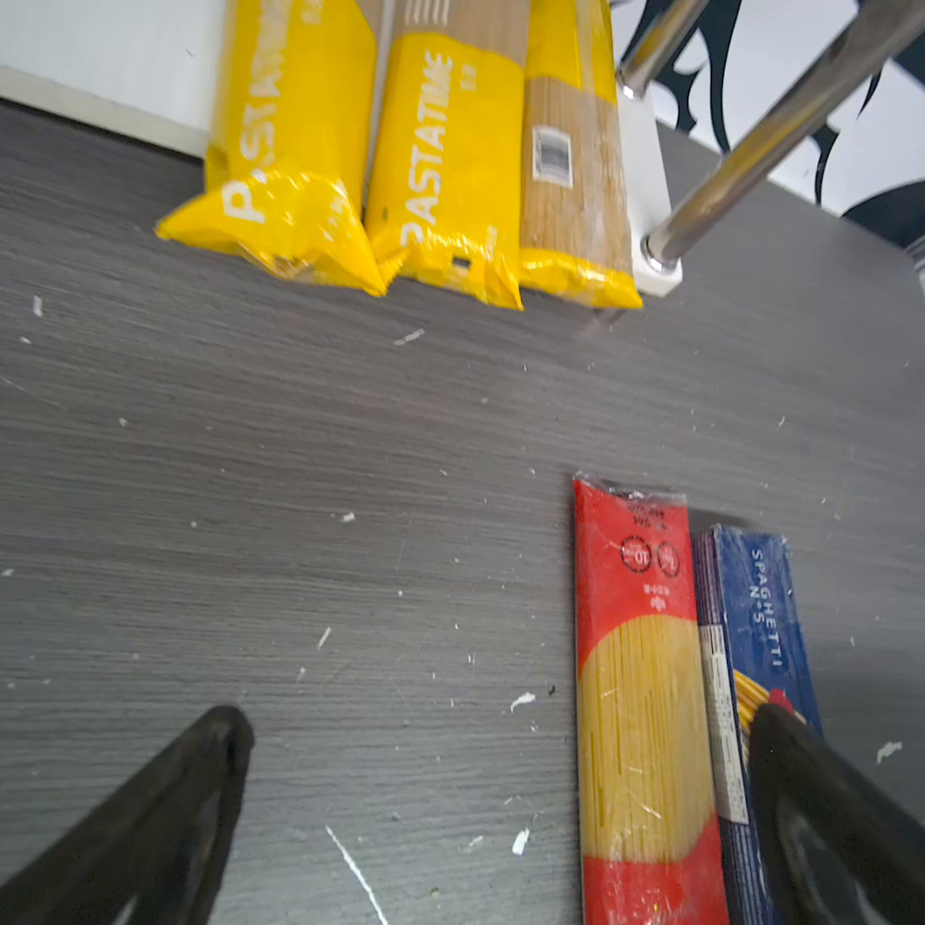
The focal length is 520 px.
Question: How far apart sideways are the gripper tips and the yellow pasta package near (279, 206), and in what direction?
Answer: Left 8 centimetres.

Question: From the camera's perspective on the wrist, up or down to point at the yellow pasta package near (279, 206)?
Answer: Up.

Question: By how much should the gripper move forward to bring its tips level with the yellow pasta package near (279, 206)?
Answer: 17 centimetres.

Question: What's the lateral misalignment of the yellow PASTATIME pack near (576, 226) relative to the jaws?
Answer: Right 5 centimetres.

Question: What is the vertical displacement of the yellow PASTATIME pack near (576, 226) from the gripper axis in the gripper's own frame?
Answer: Up 6 centimetres.

Question: Along the tool's pointing axis, how far past the tip is the yellow PASTATIME pack near (576, 226)?
Answer: 25 centimetres.

